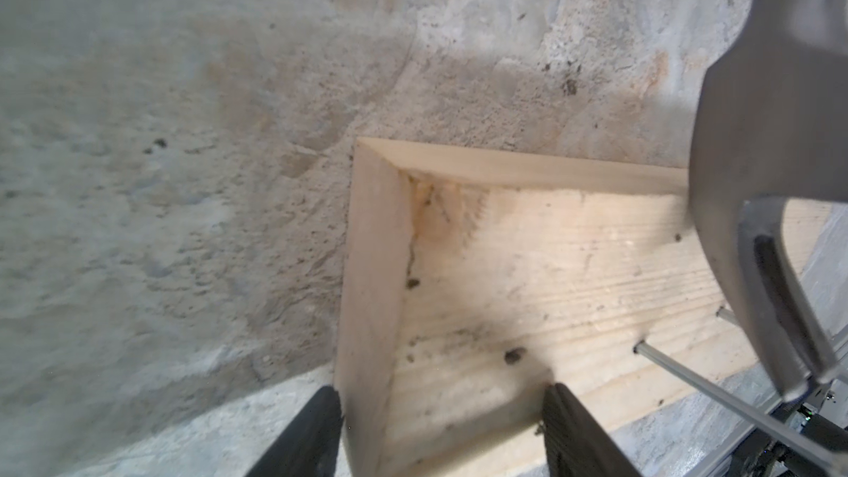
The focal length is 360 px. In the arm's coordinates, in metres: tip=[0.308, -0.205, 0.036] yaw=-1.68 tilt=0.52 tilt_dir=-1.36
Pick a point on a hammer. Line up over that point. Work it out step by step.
Hammer: at (822, 121)
Going straight down, the gripper lands at: (443, 395)
Gap right in the image ≈ 0.061 m
Gap up in the image ≈ 0.069 m
Image right, in the arm's axes = (cos(yaw), sin(yaw)) = (cos(-1.68), sin(-1.68)) = (-0.109, -0.994)
Image up, in the arm's axes = (-sin(yaw), cos(yaw)) = (0.994, -0.109)
Move = gap right · image right + gap up · image up = 0.061 · (-0.109, -0.994) + 0.069 · (0.994, -0.109) = (0.062, -0.068) m
Target = tip + move = (0.308, -0.205) + (0.062, -0.068) = (0.370, -0.273) m
Length of the move = √(0.062² + (-0.068)²) = 0.092 m
Lined up to begin with (within 0.02 m)? 0.092 ≥ 0.02, so no
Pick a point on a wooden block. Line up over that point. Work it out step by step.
Wooden block: at (520, 263)
Going straight down, the gripper lands at: (443, 395)
Gap right in the image ≈ 0.008 m
Gap up in the image ≈ 0.043 m
Image right, in the arm's axes = (cos(yaw), sin(yaw)) = (cos(-1.68), sin(-1.68)) = (-0.109, -0.994)
Image up, in the arm's axes = (-sin(yaw), cos(yaw)) = (0.994, -0.109)
Move = gap right · image right + gap up · image up = 0.008 · (-0.109, -0.994) + 0.043 · (0.994, -0.109) = (0.042, -0.013) m
Target = tip + move = (0.308, -0.205) + (0.042, -0.013) = (0.350, -0.218) m
Length of the move = √(0.042² + (-0.013)²) = 0.044 m
Lined up to begin with (within 0.02 m)? 0.044 ≥ 0.02, so no
